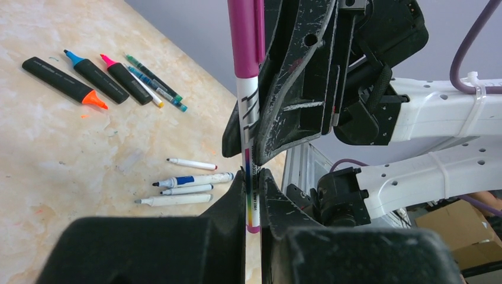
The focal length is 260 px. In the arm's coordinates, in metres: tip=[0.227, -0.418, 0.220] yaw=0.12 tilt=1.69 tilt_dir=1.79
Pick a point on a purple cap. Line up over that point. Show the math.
Purple cap: pixel (250, 11)
Where the gripper would land: (130, 282)
Error right in the image ≈ -0.055 m (measured in the arm's xy plane; from this camera angle, the point appears right of the landing spot)
Error up in the image ≈ 0.005 m
Image right, in the arm's axes = (cos(yaw), sin(yaw)) = (cos(0.12), sin(0.12)) = (0.993, 0.120)
Image up, in the arm's axes = (-sin(yaw), cos(yaw)) = (-0.120, 0.993)
Move = error right × image right + error up × image up = -0.055 × (0.993, 0.120) + 0.005 × (-0.120, 0.993) = (-0.055, -0.002) m
Target = tip + move = (0.227, -0.418) + (-0.055, -0.002) = (0.172, -0.420) m
Distance to move = √((-0.055)² + (-0.002)²) = 0.055 m
Lined up before the move (within 0.02 m)? 0.055 ≥ 0.02, so no
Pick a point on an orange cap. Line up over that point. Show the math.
Orange cap: pixel (91, 100)
Where the gripper would land: (130, 282)
Error right in the image ≈ -0.132 m
Error up in the image ≈ 0.187 m
Image right, in the arm's axes = (cos(yaw), sin(yaw)) = (cos(0.12), sin(0.12)) = (0.993, 0.120)
Image up, in the arm's axes = (-sin(yaw), cos(yaw)) = (-0.120, 0.993)
Move = error right × image right + error up × image up = -0.132 × (0.993, 0.120) + 0.187 × (-0.120, 0.993) = (-0.154, 0.170) m
Target = tip + move = (0.227, -0.418) + (-0.154, 0.170) = (0.073, -0.248) m
Distance to move = √((-0.154)² + 0.170²) = 0.229 m
Lined up before the move (within 0.02 m)? 0.229 ≥ 0.02, so no
